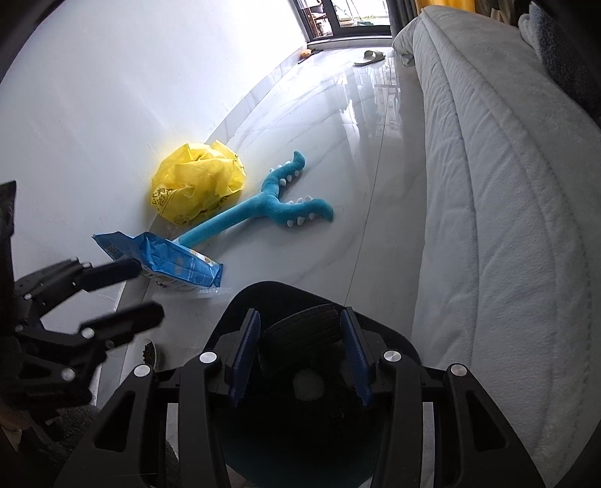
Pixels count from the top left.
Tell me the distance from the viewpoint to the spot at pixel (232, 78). Somewhere near 34.1 in.
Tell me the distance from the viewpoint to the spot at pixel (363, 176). Somewhere near 24.5 in.
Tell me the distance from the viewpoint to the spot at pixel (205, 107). Somewhere near 31.5 in.
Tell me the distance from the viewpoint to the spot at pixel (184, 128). Somewhere near 29.4 in.
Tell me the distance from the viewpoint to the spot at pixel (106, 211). Somewhere near 21.5 in.
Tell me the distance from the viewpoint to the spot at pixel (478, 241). Somewhere near 4.4 in.
